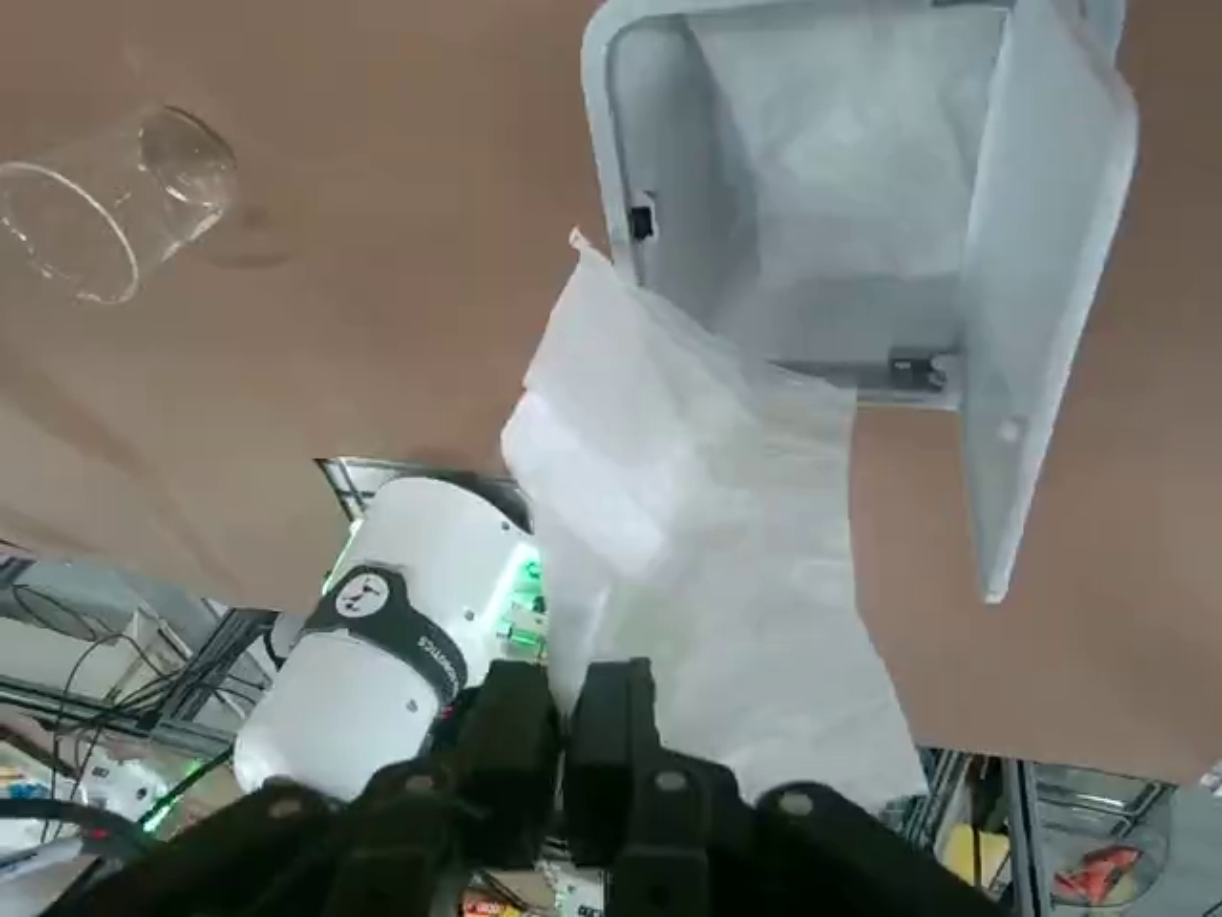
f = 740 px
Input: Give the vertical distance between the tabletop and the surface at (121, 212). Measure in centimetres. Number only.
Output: 8.9
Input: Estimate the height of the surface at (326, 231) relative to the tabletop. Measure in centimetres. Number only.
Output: 0.0
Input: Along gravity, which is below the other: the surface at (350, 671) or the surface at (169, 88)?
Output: surface at (169, 88)
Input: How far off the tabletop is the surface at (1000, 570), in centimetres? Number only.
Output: 22.0
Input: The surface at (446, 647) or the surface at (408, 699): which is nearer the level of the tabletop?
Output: surface at (446, 647)
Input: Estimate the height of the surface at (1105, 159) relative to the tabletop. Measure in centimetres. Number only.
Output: 21.8
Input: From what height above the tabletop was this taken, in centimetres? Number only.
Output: 36.0
